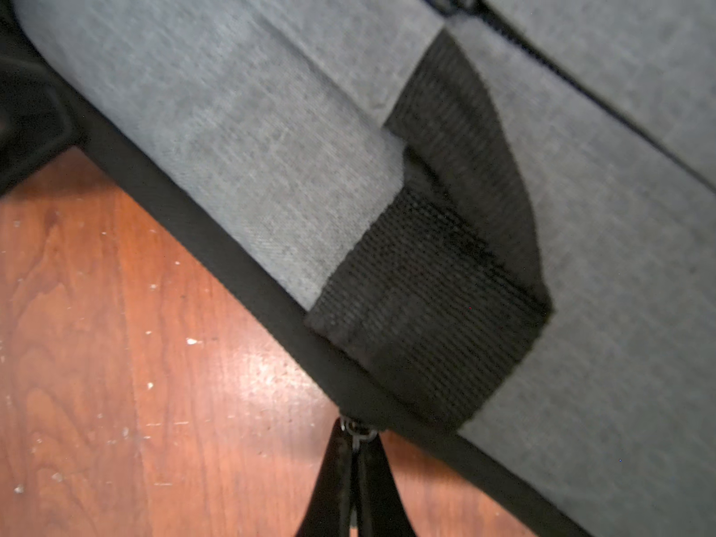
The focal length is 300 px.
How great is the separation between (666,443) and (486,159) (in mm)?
78

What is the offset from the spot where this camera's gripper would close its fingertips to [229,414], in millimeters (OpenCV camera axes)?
(-52, 4, 23)

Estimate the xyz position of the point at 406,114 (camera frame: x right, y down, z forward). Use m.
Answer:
(0.011, -0.033, 0.068)

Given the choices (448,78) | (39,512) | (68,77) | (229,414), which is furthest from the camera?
(39,512)

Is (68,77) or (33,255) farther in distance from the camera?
(33,255)

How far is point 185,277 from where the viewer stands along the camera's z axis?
11.5cm

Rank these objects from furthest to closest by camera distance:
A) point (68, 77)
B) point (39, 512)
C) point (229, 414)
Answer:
point (39, 512), point (229, 414), point (68, 77)

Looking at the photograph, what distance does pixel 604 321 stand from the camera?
7.1 cm

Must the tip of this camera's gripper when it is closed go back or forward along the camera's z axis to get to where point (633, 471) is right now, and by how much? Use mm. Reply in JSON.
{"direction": "back", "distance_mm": 21}

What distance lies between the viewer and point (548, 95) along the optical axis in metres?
0.07

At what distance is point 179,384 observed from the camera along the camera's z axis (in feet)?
0.40

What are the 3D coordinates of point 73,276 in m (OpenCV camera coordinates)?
(-0.118, 0.003, 0.126)

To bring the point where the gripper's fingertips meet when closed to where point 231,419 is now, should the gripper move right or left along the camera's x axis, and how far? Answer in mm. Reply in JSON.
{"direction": "left", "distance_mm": 51}

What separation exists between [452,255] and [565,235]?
0.03 metres

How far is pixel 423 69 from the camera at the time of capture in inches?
2.60

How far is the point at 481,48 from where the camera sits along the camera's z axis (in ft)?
0.22

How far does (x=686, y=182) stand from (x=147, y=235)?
163 millimetres

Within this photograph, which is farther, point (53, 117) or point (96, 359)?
point (96, 359)

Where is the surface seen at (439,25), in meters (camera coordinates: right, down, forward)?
(0.018, -0.050, 0.066)

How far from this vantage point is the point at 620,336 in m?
0.07

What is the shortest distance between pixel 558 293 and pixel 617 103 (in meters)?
0.04

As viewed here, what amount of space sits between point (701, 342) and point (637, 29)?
0.223 feet

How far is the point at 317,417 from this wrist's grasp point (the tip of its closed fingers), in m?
0.02

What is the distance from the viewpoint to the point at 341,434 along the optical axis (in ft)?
0.27

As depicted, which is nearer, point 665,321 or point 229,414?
point 665,321

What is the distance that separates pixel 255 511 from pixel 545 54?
0.17m

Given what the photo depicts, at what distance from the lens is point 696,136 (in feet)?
0.21
